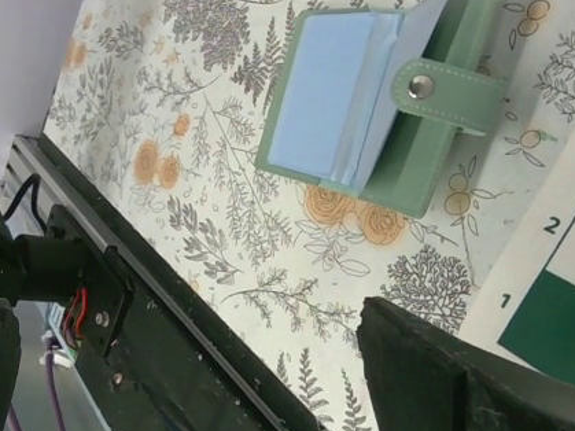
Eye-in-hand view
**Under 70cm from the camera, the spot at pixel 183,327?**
Yep.

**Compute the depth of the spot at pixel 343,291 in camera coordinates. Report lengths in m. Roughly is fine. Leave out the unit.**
0.34

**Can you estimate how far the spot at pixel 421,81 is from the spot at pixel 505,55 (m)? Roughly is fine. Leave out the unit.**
0.06

